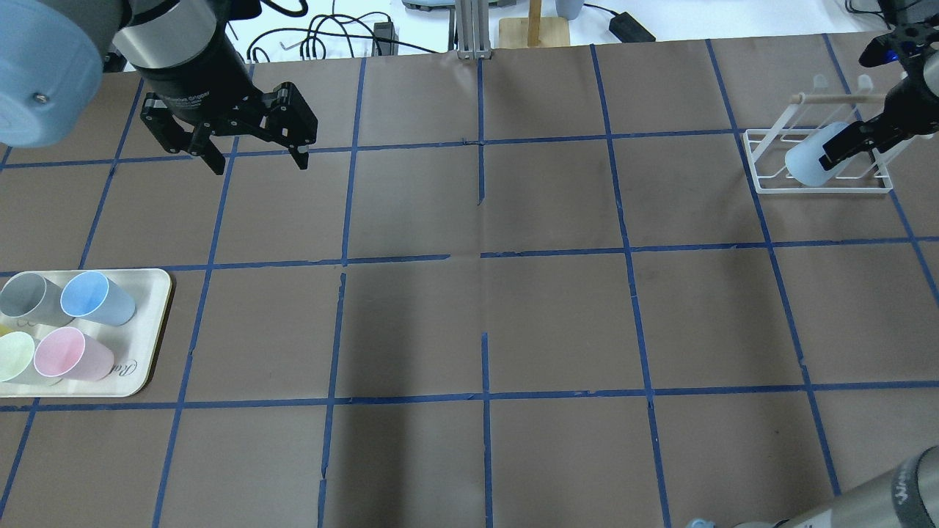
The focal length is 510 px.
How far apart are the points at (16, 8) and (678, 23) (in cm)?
124.7
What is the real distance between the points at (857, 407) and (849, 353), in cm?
8.4
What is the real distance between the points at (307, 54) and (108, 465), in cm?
89.3
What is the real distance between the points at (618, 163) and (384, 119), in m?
0.462
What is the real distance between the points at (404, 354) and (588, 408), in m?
0.296
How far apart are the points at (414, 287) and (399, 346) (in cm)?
10.4
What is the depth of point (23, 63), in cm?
24.2
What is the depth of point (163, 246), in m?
0.928
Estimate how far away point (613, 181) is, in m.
0.934
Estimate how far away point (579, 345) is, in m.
0.806
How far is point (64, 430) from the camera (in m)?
0.801
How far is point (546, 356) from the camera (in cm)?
80.6
